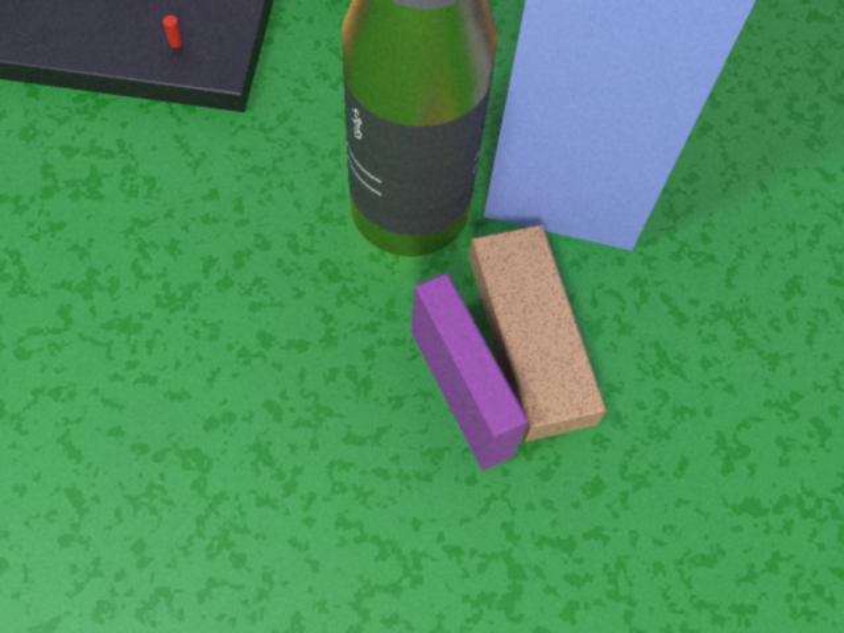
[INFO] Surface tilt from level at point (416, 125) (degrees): 89 degrees
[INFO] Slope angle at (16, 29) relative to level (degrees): 0 degrees
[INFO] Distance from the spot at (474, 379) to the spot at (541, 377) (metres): 0.033 m
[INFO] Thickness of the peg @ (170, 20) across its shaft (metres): 0.005 m
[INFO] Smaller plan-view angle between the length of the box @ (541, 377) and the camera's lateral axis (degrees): 76 degrees
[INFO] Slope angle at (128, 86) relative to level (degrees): 89 degrees
